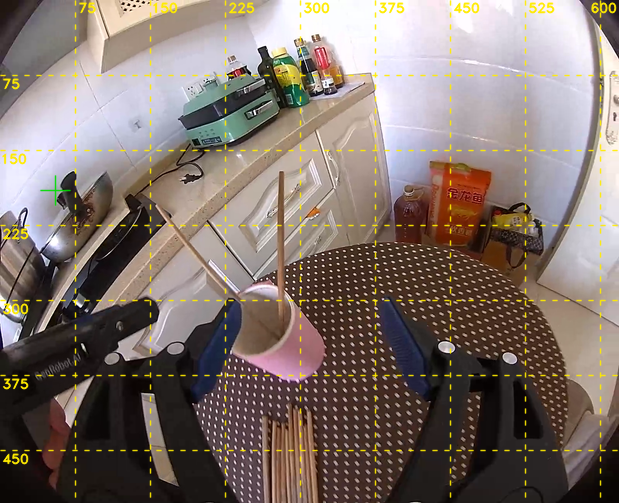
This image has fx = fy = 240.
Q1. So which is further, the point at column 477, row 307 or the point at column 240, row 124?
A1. the point at column 240, row 124

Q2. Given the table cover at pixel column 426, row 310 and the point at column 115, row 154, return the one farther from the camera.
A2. the point at column 115, row 154

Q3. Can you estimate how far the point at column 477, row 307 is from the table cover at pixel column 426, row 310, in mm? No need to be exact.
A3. about 70 millimeters

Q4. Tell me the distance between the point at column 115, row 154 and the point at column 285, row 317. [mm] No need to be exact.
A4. about 910 millimeters

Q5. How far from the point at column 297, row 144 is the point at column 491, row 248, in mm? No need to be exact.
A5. about 786 millimeters

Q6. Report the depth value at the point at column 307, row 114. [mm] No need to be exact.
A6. about 649 millimeters

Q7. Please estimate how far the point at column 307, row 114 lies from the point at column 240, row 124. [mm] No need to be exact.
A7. about 202 millimeters

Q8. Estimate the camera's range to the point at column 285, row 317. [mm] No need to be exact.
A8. about 223 millimeters

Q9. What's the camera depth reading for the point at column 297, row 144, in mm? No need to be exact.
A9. about 597 millimeters

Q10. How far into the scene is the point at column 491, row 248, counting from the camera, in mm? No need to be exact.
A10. about 723 millimeters

